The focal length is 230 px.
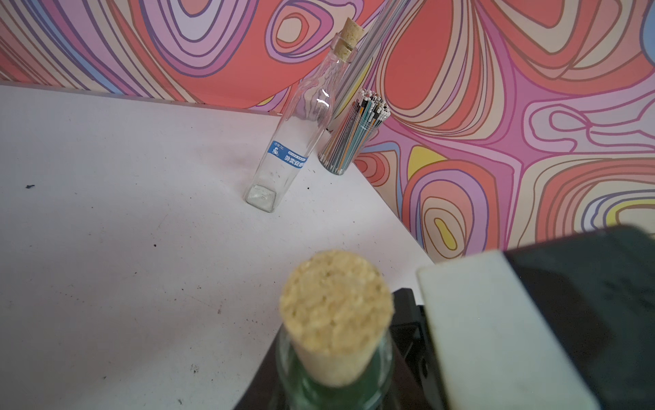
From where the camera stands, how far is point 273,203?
0.38 metres

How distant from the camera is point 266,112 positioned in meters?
0.63

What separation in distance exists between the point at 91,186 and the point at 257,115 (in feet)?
1.16

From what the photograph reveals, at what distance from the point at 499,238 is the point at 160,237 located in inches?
27.33

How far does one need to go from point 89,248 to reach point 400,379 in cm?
30.8

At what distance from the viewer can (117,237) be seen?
0.25m

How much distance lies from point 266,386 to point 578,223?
0.69 m

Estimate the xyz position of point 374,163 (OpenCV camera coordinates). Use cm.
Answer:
(14.7, -11.5, 74.3)

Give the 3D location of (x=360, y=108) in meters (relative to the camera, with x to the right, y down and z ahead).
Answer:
(0.068, -0.188, 0.497)

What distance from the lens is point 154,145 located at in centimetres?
34.6

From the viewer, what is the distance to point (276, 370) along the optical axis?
0.07 meters

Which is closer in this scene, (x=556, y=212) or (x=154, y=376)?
(x=154, y=376)

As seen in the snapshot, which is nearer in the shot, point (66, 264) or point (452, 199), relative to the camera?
point (66, 264)

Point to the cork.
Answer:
[336, 315]

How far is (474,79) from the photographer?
54.9 centimetres

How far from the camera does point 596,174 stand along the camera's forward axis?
0.46 meters

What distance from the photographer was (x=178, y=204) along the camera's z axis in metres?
0.31

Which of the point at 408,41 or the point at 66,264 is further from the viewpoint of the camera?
the point at 408,41
